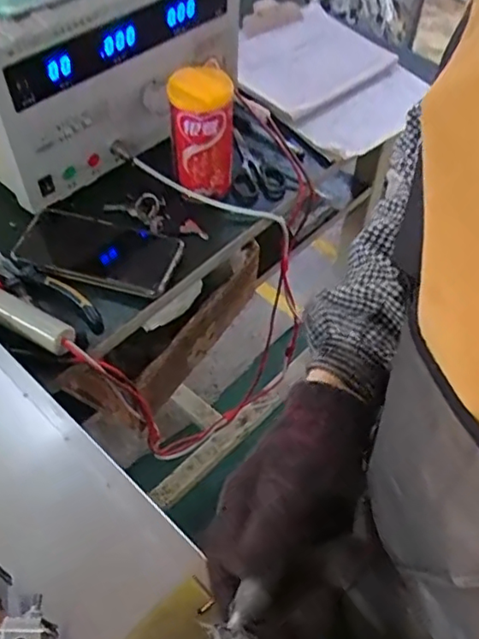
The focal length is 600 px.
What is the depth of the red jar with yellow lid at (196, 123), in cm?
62.9
